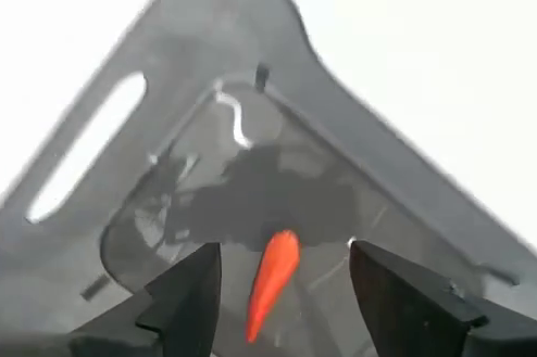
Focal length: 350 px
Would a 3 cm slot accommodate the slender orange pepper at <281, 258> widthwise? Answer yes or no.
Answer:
yes
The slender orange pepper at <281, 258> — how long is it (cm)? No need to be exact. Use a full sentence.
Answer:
The real-world length of the slender orange pepper at <281, 258> comes to approximately 5 cm.
